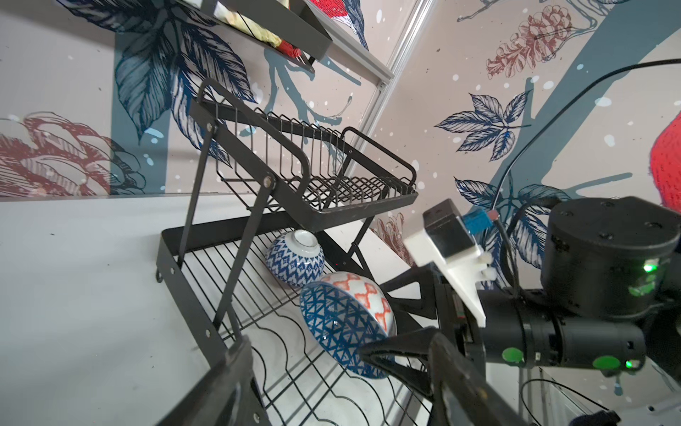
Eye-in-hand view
[INFO] farther of the surface at (285, 403) and the surface at (610, 300): surface at (285, 403)
[INFO] closest between the surface at (593, 366) and the surface at (297, 100): surface at (593, 366)
[INFO] point-to-point distance the surface at (302, 75)–the surface at (297, 100) (cm): 6
[INFO] the surface at (154, 264) z distance from camera (cm): 36
[INFO] nearer of the surface at (601, 353) and the surface at (302, 75): surface at (601, 353)
[INFO] the surface at (593, 366) to the surface at (154, 264) dist (cm): 50
